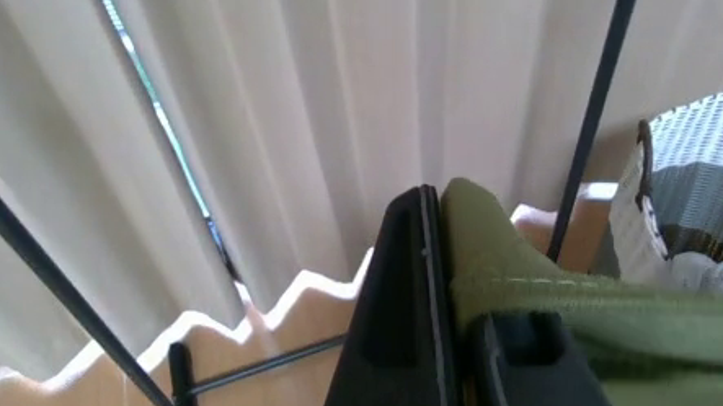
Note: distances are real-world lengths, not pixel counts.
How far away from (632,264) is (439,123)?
42.6cm

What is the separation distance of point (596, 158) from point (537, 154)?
7.41 inches

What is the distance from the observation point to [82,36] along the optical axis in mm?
708

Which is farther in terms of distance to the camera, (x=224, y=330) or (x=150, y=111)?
(x=224, y=330)

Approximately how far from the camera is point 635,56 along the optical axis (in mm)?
1033

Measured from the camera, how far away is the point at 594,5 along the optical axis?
2.996 feet

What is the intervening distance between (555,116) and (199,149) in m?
0.688

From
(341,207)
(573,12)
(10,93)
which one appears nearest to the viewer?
(10,93)

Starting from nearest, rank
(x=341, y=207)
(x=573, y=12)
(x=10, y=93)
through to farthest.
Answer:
(x=10, y=93) → (x=573, y=12) → (x=341, y=207)

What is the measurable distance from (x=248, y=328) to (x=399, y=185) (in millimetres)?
469

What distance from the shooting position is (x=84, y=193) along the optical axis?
90.4cm

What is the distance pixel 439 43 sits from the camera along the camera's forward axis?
891 mm

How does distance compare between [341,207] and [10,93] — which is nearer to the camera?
[10,93]

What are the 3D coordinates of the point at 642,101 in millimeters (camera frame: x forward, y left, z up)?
(1136, -615, 223)

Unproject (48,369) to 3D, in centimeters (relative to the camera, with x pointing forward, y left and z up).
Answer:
(114.0, 64.5, -34.6)

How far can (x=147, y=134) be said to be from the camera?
812 mm

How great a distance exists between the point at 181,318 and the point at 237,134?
20.04 inches

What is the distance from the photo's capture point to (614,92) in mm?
1085

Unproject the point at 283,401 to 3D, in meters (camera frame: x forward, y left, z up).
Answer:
(1.073, 0.155, -0.399)

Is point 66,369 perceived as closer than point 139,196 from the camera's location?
No

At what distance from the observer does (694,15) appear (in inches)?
39.69

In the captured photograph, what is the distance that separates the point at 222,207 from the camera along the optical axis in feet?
3.141

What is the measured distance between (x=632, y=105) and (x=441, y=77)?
48.1cm
